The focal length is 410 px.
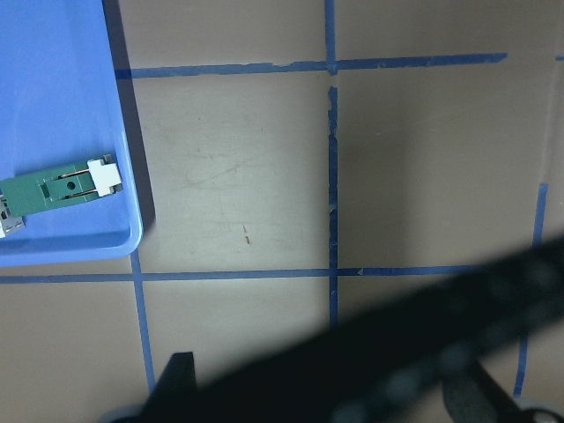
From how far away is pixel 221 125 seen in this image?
0.46m

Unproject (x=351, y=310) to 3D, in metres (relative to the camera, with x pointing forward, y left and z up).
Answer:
(0.509, -0.083, -0.121)

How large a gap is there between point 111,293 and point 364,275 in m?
0.31

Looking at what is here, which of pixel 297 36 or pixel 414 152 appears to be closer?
pixel 297 36

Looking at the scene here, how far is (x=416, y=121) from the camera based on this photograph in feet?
1.48

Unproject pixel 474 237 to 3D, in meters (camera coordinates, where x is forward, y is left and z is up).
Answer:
(0.483, -0.224, -0.029)

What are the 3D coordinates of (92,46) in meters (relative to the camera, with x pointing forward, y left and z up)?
(0.434, 0.204, 0.178)

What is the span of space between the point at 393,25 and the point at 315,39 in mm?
82

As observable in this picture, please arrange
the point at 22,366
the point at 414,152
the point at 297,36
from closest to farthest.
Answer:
the point at 297,36
the point at 414,152
the point at 22,366

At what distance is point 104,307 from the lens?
1.690 feet

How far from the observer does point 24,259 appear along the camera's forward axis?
47.3cm

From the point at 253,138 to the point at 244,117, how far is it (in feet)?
0.08

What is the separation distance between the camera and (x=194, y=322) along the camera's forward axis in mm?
518

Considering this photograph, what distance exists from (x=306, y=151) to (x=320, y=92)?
6.4cm

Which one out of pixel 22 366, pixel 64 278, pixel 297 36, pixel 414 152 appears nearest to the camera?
pixel 297 36

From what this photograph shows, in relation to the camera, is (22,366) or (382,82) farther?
(22,366)

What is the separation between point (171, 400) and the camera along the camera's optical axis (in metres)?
0.10

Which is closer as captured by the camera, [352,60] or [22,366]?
[352,60]

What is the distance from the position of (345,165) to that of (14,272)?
425mm

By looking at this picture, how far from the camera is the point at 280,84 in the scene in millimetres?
442

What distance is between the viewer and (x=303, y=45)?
432 mm

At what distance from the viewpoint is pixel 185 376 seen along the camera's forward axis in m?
0.11

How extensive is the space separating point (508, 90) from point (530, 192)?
0.393ft
